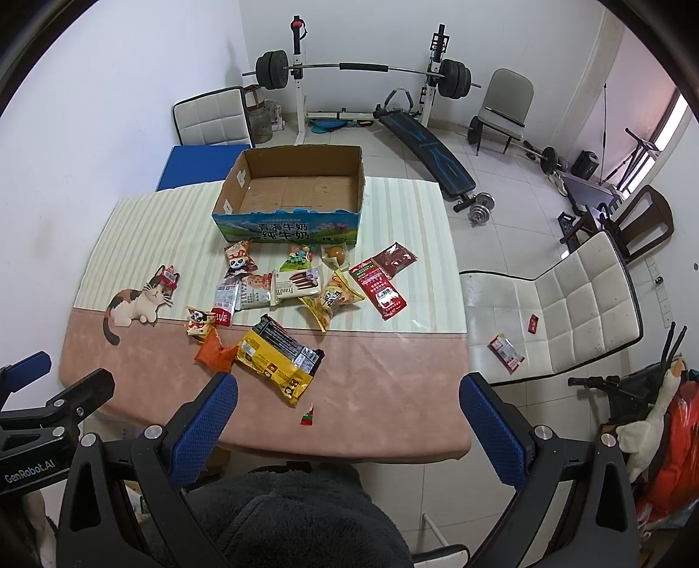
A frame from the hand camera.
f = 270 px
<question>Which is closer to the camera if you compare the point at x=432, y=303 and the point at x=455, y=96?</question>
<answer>The point at x=432, y=303</answer>
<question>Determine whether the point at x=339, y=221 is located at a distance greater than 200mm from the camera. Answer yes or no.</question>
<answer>Yes</answer>
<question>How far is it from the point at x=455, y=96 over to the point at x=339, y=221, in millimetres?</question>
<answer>1674mm</answer>
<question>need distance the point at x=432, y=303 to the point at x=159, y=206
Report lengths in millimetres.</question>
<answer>850mm</answer>
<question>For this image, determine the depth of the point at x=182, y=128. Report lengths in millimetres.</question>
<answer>947mm</answer>
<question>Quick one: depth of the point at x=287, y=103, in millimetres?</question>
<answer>1832mm</answer>
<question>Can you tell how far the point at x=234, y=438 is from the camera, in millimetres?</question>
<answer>432mm</answer>
